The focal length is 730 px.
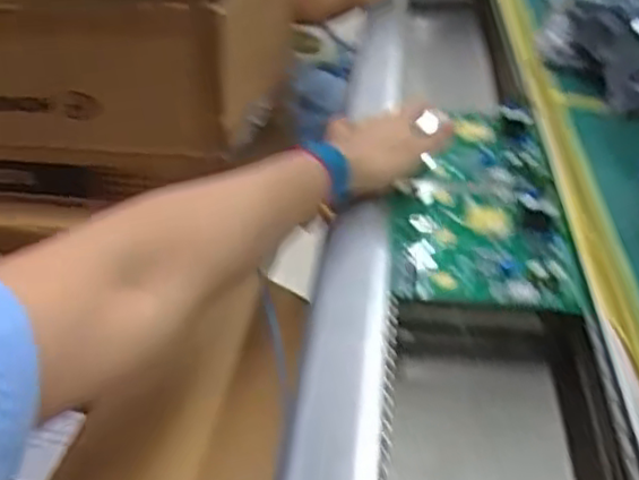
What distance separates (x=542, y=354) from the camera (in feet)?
1.86

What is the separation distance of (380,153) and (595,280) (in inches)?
6.61

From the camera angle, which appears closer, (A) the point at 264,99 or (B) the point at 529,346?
(B) the point at 529,346

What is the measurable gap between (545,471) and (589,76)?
43.7 cm

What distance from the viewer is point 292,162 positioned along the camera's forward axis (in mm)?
483

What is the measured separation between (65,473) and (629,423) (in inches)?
12.02

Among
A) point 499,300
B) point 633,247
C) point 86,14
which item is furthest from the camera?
point 86,14

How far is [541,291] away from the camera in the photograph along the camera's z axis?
0.48m

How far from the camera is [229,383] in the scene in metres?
0.49

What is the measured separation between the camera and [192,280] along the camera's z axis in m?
0.39

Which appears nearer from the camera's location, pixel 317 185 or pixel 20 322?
pixel 20 322

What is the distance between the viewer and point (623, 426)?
39.9cm

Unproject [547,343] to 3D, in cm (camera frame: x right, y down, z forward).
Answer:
(16.9, 7.7, 56.7)

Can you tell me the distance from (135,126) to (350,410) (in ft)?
1.33

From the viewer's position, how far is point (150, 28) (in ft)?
2.06

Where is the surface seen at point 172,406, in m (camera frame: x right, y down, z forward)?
(-0.095, 0.107, 0.466)

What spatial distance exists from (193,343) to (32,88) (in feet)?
1.13

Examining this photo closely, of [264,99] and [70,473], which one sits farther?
[264,99]

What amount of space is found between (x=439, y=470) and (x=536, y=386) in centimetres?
10.5

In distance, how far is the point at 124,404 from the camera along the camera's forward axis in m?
0.45

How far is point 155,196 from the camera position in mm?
390

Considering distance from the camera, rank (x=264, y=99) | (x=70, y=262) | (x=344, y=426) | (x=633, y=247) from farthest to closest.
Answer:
(x=264, y=99) > (x=633, y=247) > (x=344, y=426) > (x=70, y=262)

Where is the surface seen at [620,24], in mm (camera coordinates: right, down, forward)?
(283, -205, 711)
